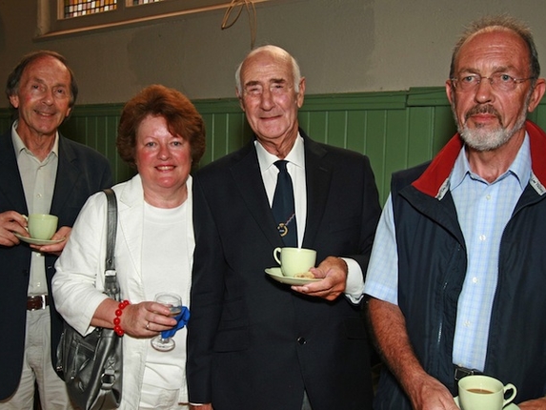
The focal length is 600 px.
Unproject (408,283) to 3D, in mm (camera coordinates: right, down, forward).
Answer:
(422, 245, 1880)

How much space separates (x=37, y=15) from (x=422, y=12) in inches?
154

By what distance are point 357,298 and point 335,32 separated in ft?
7.24

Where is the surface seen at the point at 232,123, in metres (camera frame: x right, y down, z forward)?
(-0.30, -0.60, 4.43)

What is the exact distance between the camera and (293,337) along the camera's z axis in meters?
2.11

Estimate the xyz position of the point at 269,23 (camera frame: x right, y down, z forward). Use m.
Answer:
(-0.03, -1.25, 4.17)

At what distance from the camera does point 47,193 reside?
2781mm

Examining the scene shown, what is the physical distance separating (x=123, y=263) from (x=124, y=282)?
7 centimetres

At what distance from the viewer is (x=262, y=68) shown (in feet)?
7.32

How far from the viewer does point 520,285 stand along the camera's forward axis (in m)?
1.66

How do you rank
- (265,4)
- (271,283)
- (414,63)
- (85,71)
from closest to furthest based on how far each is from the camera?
1. (271,283)
2. (414,63)
3. (265,4)
4. (85,71)

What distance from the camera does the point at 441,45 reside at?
3403 mm

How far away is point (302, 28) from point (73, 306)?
257 centimetres

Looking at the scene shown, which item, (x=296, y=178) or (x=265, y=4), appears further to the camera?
(x=265, y=4)

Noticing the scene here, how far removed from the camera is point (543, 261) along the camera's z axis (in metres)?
1.66

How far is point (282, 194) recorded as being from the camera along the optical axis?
2.20 metres

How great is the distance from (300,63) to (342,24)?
1.27ft

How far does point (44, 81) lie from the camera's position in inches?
110

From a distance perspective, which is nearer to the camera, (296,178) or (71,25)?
(296,178)

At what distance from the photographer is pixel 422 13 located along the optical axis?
11.3ft

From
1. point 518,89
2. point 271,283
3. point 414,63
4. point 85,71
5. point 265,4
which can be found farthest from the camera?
point 85,71

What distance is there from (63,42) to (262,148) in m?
3.99
